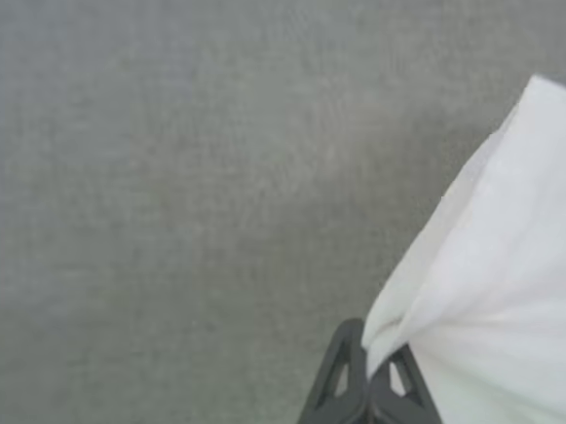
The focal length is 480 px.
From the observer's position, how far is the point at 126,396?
195 mm

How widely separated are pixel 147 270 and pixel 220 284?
30 millimetres

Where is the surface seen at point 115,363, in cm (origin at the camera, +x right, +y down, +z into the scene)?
(-6.5, 6.0, 19.9)

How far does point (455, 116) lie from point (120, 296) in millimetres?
163

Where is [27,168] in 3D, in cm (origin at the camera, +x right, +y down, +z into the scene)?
(-10.7, -1.8, 22.9)

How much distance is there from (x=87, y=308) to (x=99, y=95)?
0.095 meters

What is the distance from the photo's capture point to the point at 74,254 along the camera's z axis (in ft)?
0.703

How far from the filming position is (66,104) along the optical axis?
23.7 cm

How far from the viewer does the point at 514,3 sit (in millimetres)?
228

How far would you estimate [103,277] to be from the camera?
210mm

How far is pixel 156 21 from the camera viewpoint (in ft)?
0.806

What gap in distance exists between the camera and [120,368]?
19.8cm

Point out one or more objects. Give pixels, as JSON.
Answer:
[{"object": "white sleeve", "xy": [535, 304]}]

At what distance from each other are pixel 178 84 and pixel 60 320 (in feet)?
0.368

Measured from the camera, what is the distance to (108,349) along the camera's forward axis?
0.659 feet
